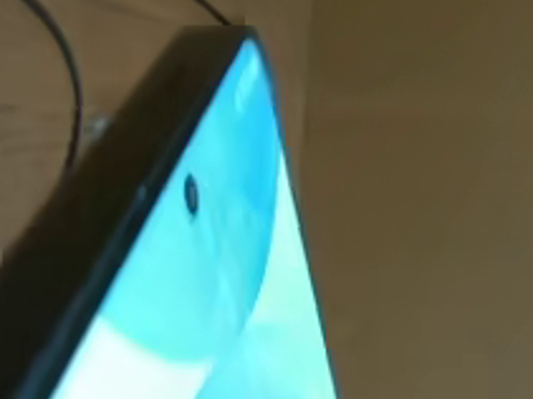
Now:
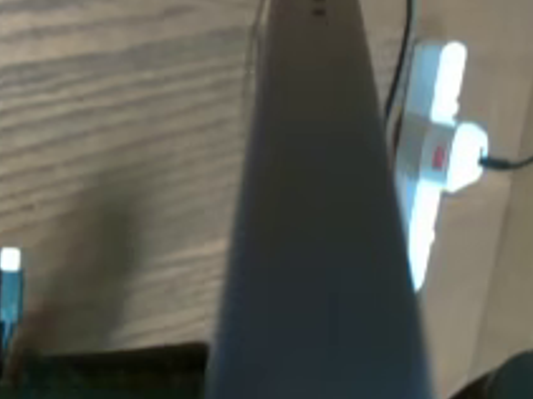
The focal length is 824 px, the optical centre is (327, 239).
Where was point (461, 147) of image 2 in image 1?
hidden
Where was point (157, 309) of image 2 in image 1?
out of view
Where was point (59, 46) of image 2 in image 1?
out of view
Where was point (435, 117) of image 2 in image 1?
hidden
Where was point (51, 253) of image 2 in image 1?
out of view
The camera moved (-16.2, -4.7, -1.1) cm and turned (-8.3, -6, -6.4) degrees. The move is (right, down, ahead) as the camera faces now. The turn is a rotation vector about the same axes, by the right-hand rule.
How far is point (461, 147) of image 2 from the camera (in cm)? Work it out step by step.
In image 1: hidden, so can't triangulate
Depth by eye ~ 62.0 cm
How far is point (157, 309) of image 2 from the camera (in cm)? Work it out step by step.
In image 1: out of view, so can't triangulate
Depth by eye ~ 41.2 cm
